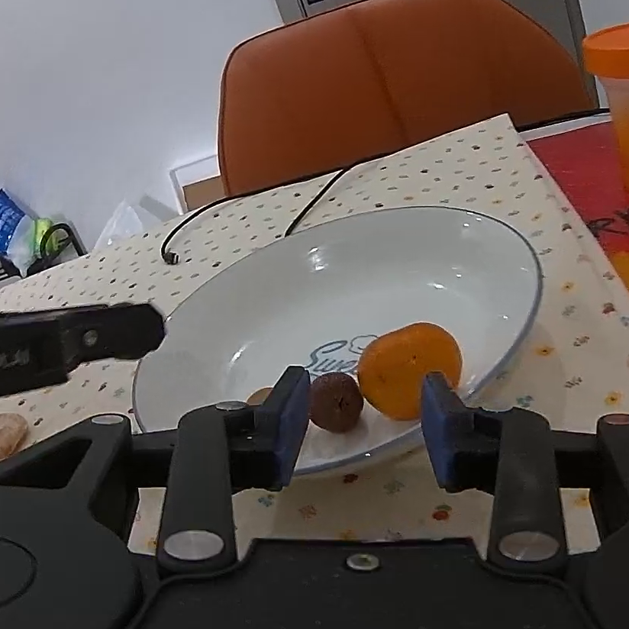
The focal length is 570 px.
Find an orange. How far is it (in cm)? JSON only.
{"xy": [391, 373], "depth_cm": 22.8}
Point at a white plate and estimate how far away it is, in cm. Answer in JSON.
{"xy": [310, 297], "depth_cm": 35.0}
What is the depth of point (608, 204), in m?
0.370
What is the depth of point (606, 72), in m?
0.325
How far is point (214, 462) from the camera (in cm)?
7.6
